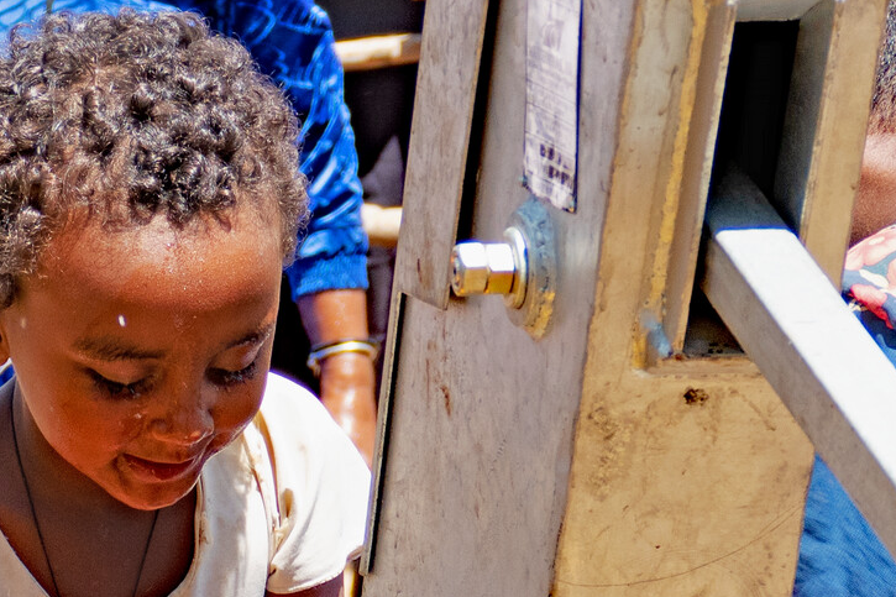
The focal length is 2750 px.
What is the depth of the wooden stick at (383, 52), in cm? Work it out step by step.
Opposite edges: (336, 55), (421, 45)
Real size ≈ 16.8 cm
Apparent size = √((421 - 336)² + (55 - 45)²) = 86 px
Distance = focal length × real size / apparent size = 2750 × 16.8 / 86 = 537.2 cm
